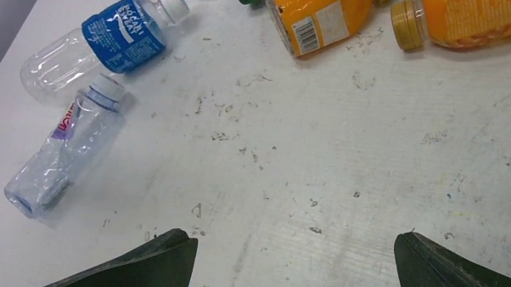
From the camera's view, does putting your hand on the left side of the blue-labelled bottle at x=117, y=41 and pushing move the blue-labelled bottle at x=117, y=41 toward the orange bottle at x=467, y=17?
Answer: yes
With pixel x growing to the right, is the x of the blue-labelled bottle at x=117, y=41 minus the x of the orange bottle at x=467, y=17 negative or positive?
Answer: negative
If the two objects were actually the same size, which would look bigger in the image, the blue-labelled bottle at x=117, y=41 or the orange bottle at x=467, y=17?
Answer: the orange bottle
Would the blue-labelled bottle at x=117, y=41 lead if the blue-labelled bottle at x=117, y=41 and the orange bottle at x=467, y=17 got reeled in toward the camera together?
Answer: no
